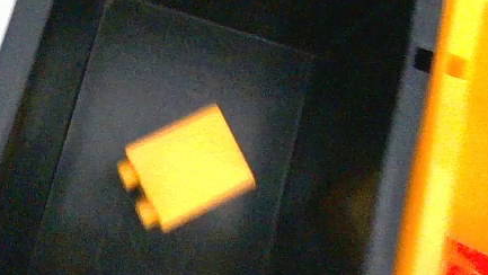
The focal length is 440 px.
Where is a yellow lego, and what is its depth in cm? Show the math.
Position in the image: (188, 166)
Edges: (142, 191), (236, 143)
Size in the image = √((236 - 142)² + (191 - 143)²) = 106 px
Actual size ≈ 3.9 cm
Distance from the camera = focal length · actual size / size in the image = 440 · 3.9 / 106 = 16.2 cm
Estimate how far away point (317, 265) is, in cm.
15.1
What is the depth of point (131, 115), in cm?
19.5
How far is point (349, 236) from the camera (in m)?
0.136
